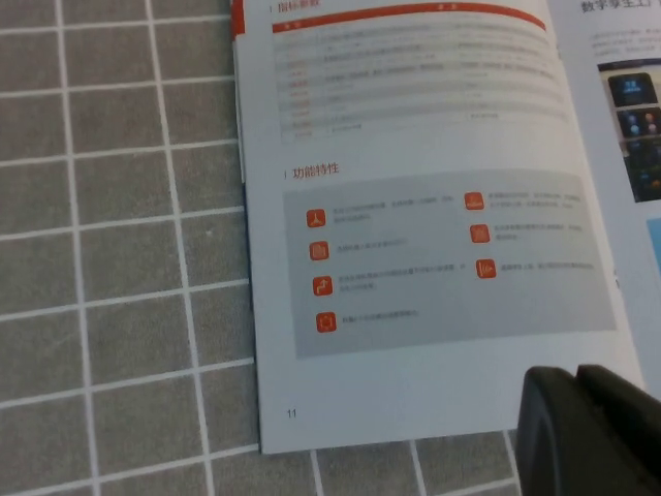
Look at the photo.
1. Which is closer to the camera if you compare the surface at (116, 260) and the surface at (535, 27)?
The surface at (116, 260).
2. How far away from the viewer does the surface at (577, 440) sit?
8.4 cm.
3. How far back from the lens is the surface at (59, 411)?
30.1 cm.
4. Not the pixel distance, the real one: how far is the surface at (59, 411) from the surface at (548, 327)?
24.9 cm.
